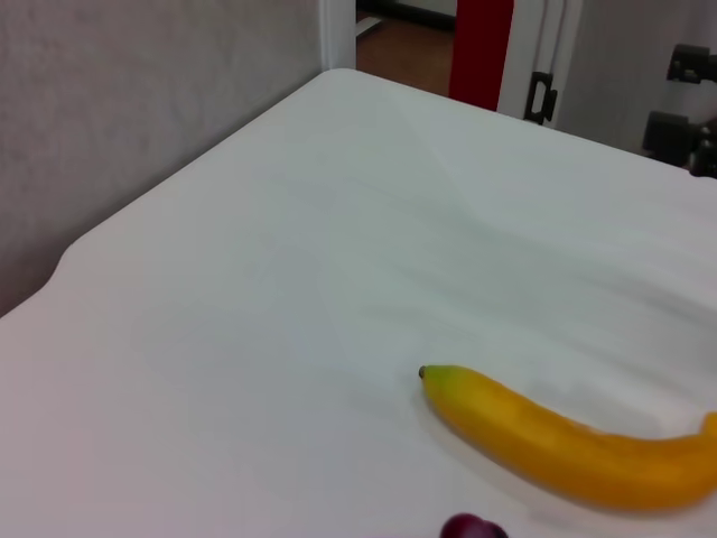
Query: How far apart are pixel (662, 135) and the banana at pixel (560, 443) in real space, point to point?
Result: Somewhere around 7.6 in.
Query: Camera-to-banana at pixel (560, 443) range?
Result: Approximately 15.4 in.
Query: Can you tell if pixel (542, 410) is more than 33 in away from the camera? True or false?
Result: False.
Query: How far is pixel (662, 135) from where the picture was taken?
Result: It's about 16.2 in away.
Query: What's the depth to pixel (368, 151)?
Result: Approximately 26.7 in.
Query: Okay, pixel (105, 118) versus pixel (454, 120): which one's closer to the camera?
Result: Pixel (105, 118) is closest.
